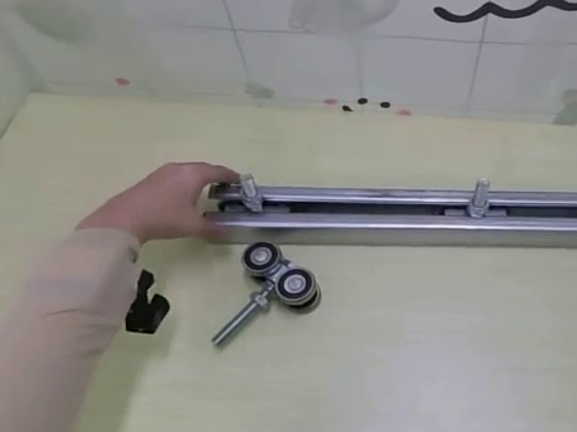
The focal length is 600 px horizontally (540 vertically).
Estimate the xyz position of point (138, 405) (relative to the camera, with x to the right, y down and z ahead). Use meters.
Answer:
(-0.115, 0.166, 0.550)

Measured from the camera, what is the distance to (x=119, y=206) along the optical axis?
0.50 m

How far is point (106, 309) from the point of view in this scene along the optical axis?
0.44m

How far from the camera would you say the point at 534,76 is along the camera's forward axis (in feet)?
1.87

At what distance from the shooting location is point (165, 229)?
1.636ft

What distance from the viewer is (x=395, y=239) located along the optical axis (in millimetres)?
577

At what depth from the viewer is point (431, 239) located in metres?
0.57

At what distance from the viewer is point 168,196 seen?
1.633 feet

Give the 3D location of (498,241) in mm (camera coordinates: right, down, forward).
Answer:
(202, 30, 562)

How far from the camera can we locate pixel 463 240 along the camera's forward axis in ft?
1.86

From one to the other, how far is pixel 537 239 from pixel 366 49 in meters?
0.27

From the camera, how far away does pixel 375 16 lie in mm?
531

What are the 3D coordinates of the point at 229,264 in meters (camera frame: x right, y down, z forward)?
(-0.053, 0.050, 0.613)
